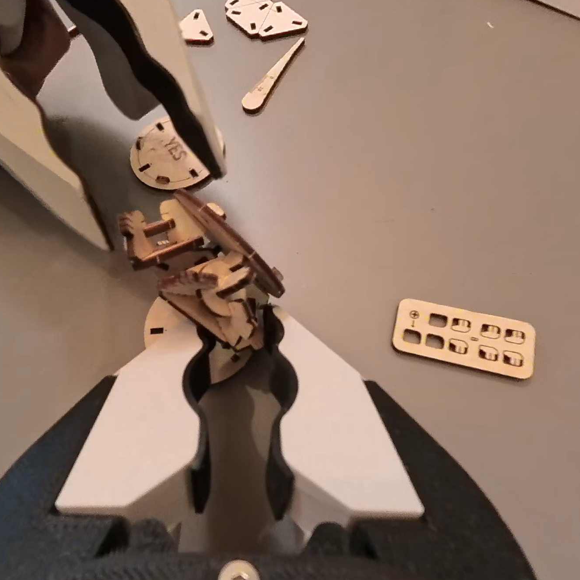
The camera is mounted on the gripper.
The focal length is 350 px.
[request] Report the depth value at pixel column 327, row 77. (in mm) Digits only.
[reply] 227
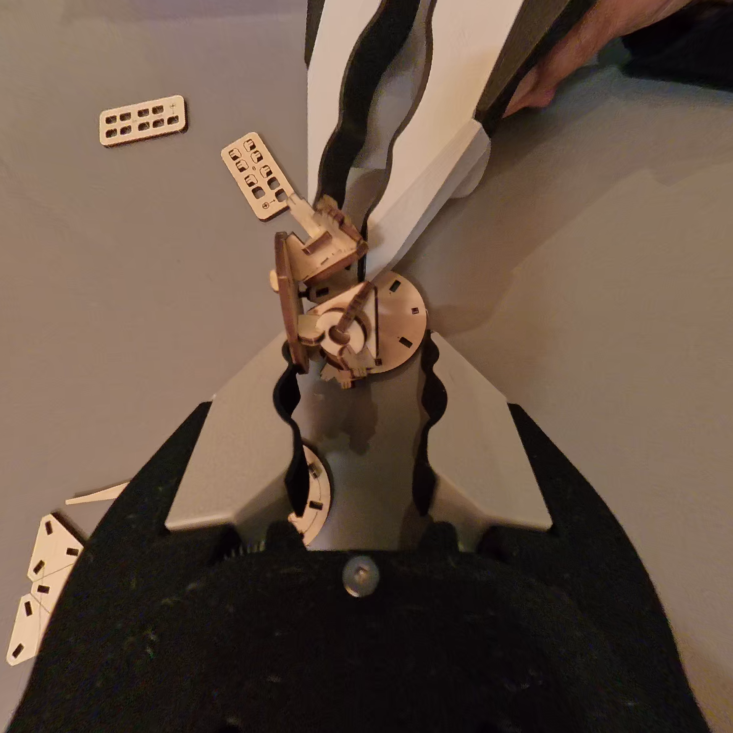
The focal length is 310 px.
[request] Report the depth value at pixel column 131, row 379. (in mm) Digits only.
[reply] 162
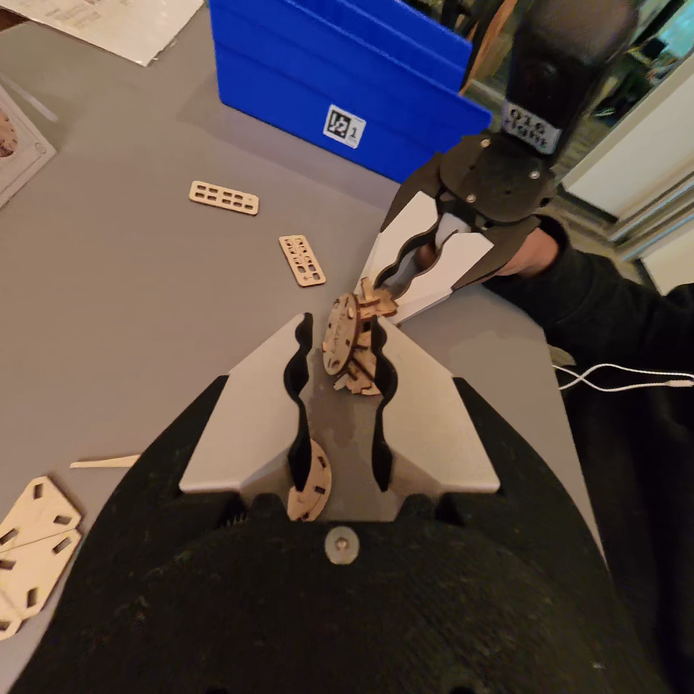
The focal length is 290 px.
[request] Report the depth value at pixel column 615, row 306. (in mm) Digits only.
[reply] 311
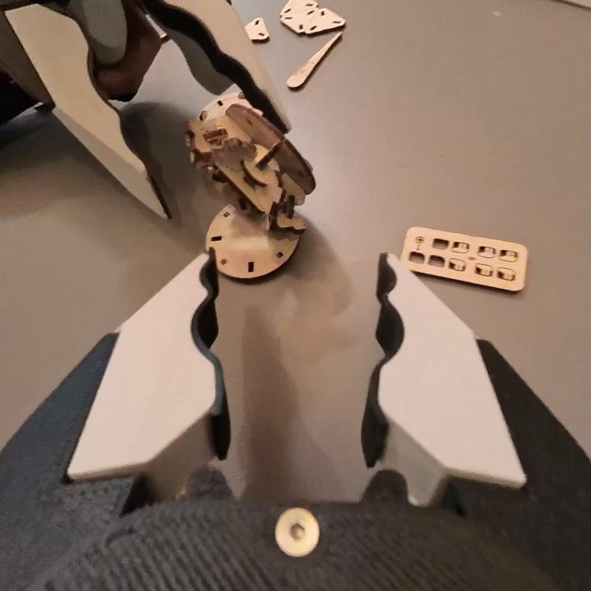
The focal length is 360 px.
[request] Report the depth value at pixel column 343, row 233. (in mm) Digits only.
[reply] 189
